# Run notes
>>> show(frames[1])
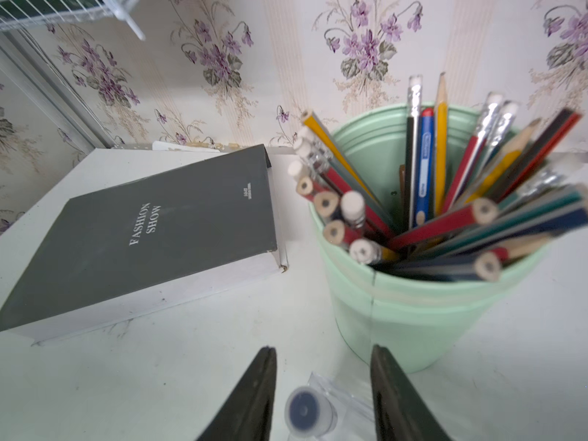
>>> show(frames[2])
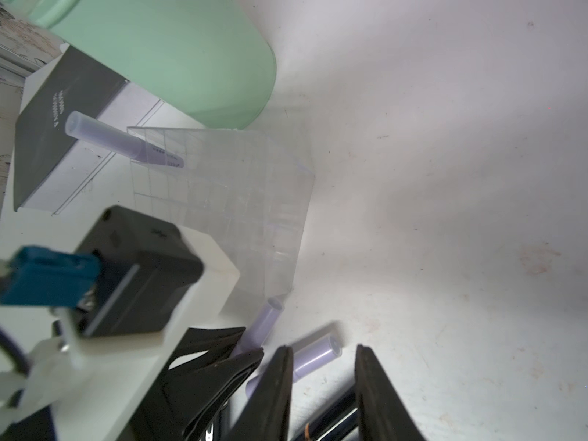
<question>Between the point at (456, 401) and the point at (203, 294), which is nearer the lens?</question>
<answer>point at (203, 294)</answer>
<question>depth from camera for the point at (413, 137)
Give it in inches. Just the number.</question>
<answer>6.9</answer>
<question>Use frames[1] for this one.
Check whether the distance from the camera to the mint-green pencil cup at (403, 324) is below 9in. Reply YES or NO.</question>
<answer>YES</answer>
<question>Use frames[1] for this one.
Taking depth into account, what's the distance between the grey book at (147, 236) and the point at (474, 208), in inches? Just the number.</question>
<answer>11.8</answer>
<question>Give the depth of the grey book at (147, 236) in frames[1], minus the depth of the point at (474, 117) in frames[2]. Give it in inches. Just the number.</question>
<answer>4.9</answer>
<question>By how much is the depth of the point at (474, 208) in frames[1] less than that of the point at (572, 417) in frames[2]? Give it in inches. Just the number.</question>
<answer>2.0</answer>
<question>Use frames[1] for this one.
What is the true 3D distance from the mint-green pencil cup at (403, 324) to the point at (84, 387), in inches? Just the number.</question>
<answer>11.4</answer>
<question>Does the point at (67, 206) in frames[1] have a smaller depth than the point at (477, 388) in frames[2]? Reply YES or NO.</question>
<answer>NO</answer>
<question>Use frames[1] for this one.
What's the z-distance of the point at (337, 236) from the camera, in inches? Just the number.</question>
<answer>2.8</answer>
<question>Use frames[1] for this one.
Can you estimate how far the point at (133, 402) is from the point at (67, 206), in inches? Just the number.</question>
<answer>9.9</answer>
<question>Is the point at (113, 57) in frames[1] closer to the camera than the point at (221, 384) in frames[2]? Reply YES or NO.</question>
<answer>NO</answer>
